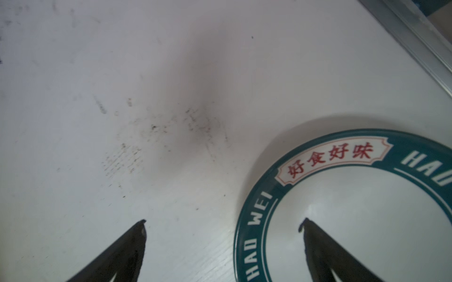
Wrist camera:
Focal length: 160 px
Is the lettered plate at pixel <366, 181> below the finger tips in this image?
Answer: No.
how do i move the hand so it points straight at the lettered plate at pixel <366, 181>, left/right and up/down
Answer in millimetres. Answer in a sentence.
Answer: Jog 104 mm right and 9 mm up.
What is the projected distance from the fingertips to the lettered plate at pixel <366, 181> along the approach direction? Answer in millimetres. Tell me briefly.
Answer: 27 mm.
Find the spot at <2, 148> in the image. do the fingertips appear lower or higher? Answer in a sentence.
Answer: The fingertips are lower in the image.
